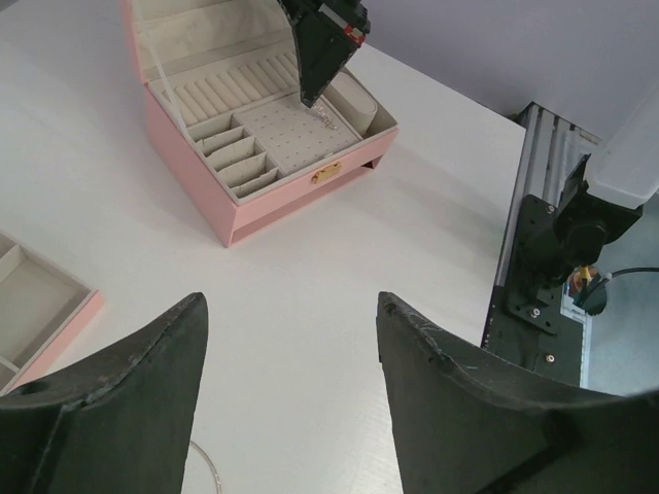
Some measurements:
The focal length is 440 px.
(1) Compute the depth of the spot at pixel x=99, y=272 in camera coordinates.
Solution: Approximately 0.411 m.
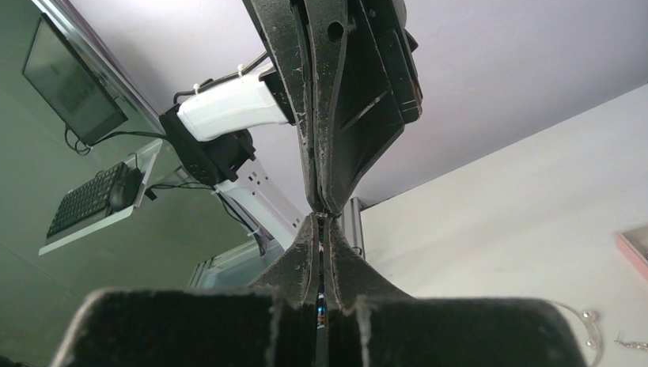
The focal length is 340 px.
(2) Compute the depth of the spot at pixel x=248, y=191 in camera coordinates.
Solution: Approximately 0.507 m.
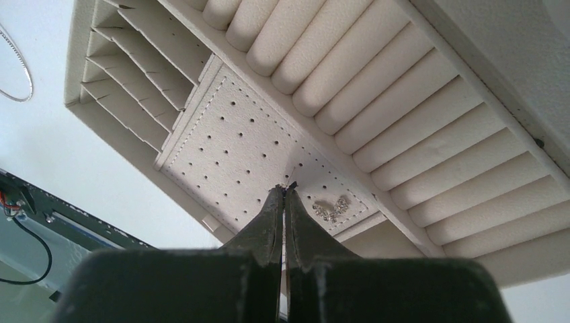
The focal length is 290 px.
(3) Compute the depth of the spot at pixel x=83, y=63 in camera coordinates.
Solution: Approximately 0.159 m.
